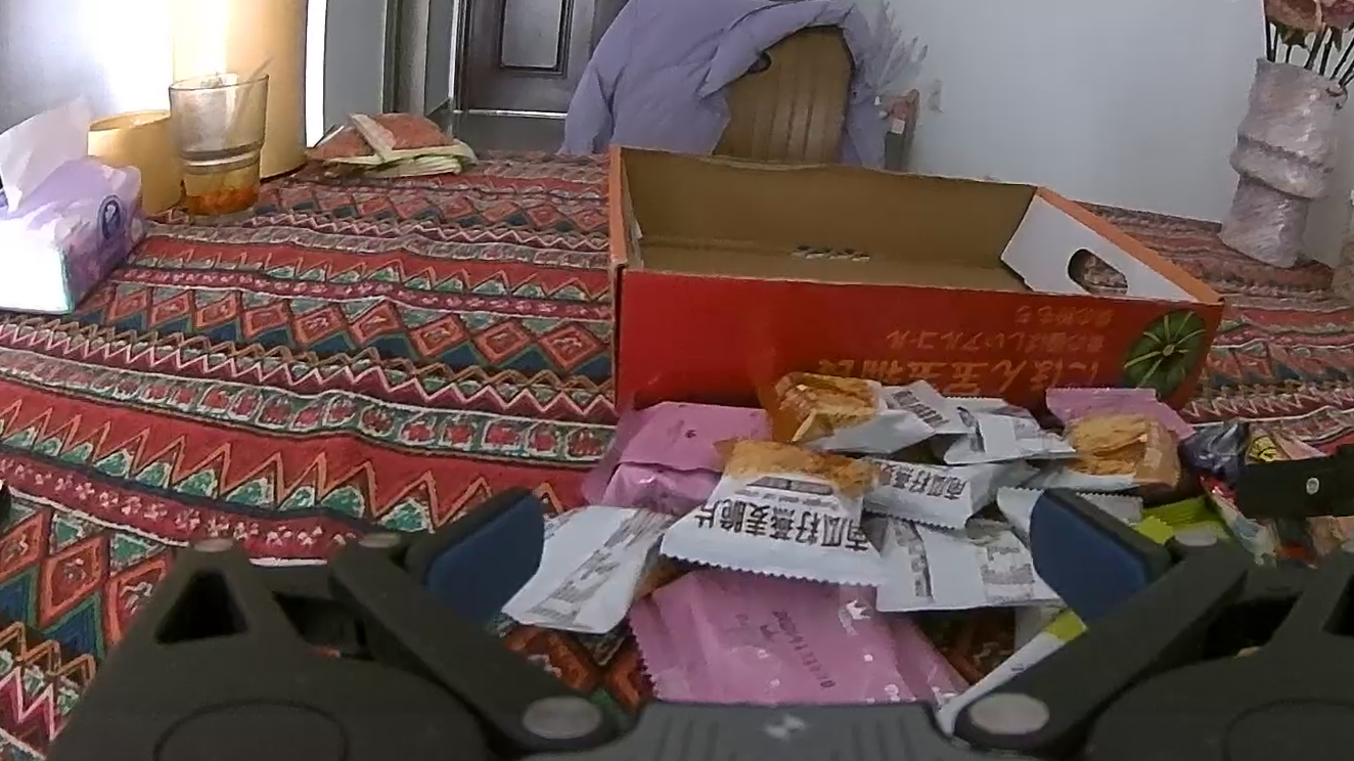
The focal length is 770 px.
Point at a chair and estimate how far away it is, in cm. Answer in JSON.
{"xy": [786, 92], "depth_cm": 131.0}
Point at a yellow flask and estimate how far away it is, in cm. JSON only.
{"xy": [246, 5], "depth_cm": 49.3}
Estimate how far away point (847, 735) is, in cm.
5.6
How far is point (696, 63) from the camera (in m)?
1.265
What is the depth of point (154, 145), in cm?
43.0
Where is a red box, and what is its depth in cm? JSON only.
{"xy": [899, 332], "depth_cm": 33.4}
